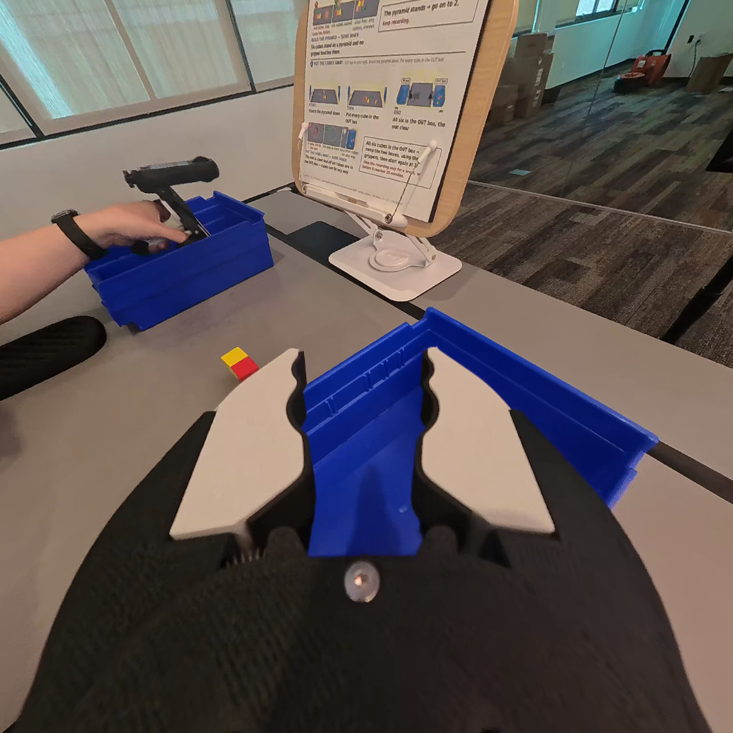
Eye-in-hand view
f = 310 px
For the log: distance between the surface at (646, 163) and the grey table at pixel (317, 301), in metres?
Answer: 3.686 metres
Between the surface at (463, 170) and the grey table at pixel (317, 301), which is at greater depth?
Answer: the grey table at pixel (317, 301)
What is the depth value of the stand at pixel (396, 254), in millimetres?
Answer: 583 millimetres
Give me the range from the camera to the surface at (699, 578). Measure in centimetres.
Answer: 23.8 centimetres
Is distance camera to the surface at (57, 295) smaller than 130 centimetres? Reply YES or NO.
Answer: YES
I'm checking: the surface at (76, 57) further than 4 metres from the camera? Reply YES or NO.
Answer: NO
